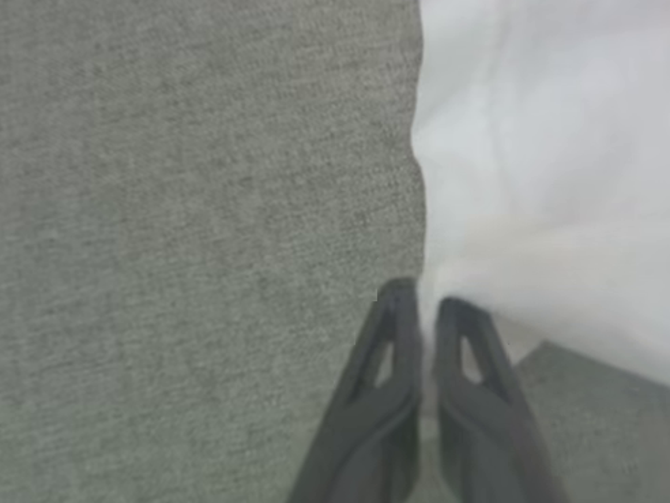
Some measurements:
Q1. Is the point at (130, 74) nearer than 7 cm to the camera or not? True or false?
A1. false

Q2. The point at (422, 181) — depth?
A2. around 14.1 cm

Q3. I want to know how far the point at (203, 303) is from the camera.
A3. around 14.4 cm

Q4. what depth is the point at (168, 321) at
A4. around 14.5 cm

